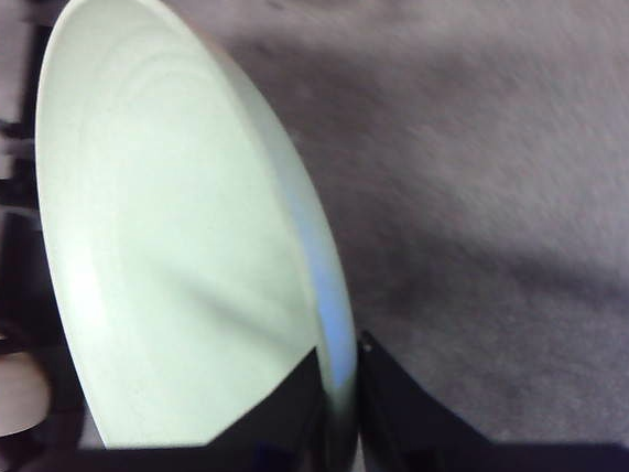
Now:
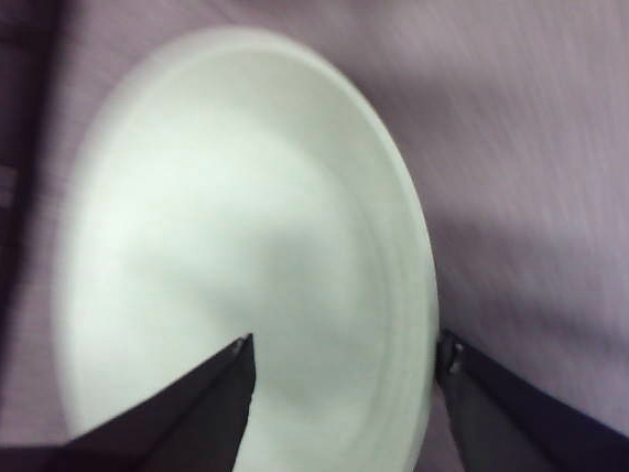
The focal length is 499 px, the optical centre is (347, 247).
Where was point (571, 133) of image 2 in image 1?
[565, 87]
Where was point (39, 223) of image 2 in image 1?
hidden
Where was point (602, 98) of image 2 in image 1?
[589, 56]
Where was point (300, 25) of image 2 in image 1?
[344, 15]
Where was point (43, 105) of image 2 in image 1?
hidden
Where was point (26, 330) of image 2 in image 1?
hidden
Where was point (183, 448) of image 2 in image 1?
on the gripper
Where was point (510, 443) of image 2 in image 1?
on the gripper
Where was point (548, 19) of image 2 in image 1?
out of view
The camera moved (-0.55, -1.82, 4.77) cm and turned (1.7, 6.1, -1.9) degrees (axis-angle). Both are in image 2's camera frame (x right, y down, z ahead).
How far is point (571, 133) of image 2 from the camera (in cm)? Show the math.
In image 1: (565, 87)
Lens distortion: small
Without the rotation = (565, 87) rotated by (-1.7, -6.1, 1.9) degrees = (507, 115)
Shift in x = 507 - 571 = -64 px
Pixels from centre = 507 - 347 = 160 px
Depth = (focal length × move right - pixels from centre × move ahead) / shift = (499 × (-0.55) - 160 × 4.77) / (-64) = (-274.45 - 763.2) / (-64) = -1037.65 / (-64) = 16.2 cm
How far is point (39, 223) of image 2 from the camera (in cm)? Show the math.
In image 1: hidden, so can't triangulate
Depth ≈ 28.8 cm
